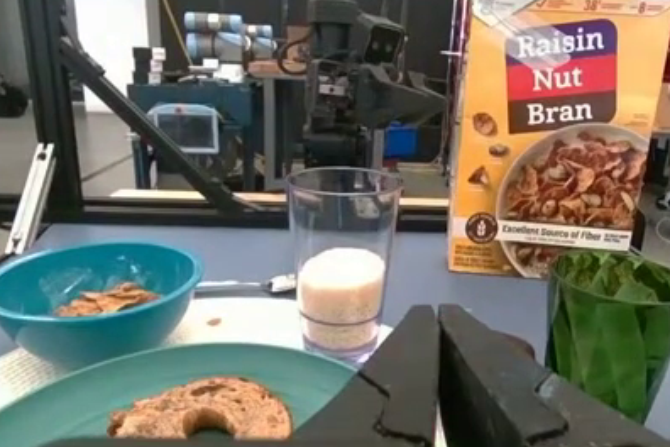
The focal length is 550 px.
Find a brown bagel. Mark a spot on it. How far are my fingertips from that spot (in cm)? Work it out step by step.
Where the fingertips would meet: at (431, 325), depth ≈ 10.9 cm
Brown bagel: at (220, 403), depth ≈ 32.9 cm
Ahead = object depth − fingertip depth = 32.9 − 10.9 = 22.0 cm
Right of the fingertips ≈ -10.6 cm
Down from the fingertips ≈ 8.5 cm
Total distance = √(ahead² + right² + down²) = √(22.0² + (-10.6)² + 8.5²) = 25.9 cm
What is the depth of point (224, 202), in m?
0.73
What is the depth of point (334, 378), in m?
0.35
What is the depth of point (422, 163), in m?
4.57
